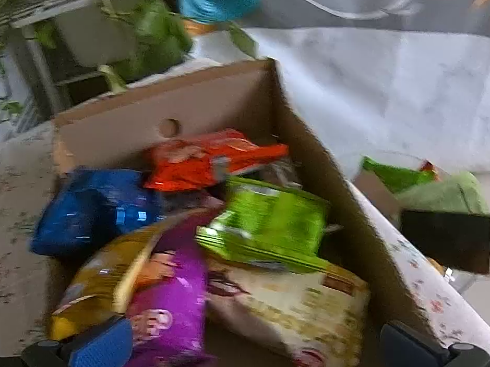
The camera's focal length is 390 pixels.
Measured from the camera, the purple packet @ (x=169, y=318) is 17.3 cm away.
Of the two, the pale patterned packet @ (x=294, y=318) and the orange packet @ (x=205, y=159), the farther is the orange packet.
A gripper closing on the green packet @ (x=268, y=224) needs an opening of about 6.2 cm.
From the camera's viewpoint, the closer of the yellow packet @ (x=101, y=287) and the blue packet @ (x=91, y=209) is the yellow packet.
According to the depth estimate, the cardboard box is 27.7 cm from the camera.
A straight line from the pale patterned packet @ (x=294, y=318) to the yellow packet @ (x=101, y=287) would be 10.0 cm long.
